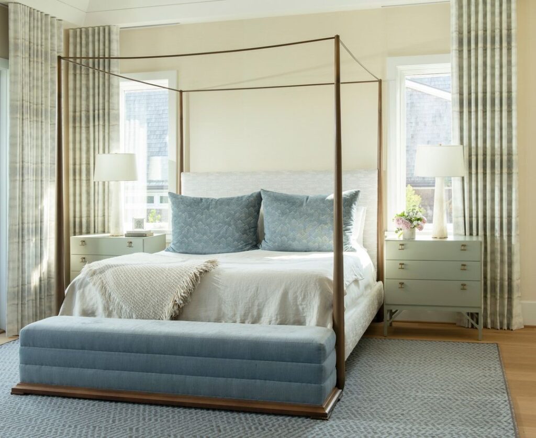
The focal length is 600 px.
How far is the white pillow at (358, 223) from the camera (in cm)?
477.3
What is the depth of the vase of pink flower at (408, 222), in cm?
448.4
